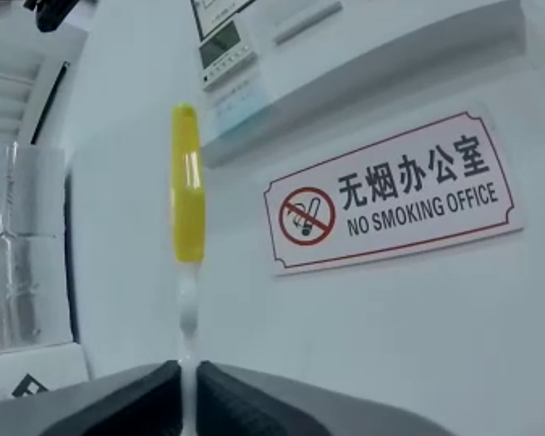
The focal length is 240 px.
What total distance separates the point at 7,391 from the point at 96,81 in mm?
1007

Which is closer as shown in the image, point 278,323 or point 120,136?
point 278,323

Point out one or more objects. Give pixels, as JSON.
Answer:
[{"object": "brush handle", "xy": [186, 323]}]

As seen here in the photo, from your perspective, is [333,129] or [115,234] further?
[115,234]

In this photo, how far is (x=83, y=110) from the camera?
68.0cm

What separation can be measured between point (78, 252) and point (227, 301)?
560 millimetres

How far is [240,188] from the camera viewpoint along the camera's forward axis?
33.6 cm

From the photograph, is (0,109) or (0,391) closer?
(0,391)

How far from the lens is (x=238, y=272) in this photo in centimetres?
31.9

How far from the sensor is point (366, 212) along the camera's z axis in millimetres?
257

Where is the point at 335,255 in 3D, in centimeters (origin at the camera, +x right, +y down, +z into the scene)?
(6.7, 3.9, 26.6)

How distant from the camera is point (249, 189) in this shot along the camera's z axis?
32.8 centimetres

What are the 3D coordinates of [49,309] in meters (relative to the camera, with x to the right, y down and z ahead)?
(-0.622, 0.262, 0.469)

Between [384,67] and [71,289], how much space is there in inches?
34.93

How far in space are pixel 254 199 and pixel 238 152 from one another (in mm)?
73

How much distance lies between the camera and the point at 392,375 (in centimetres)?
21.7

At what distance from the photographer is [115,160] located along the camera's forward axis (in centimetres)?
50.5

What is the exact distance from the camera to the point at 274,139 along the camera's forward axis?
1.044 feet
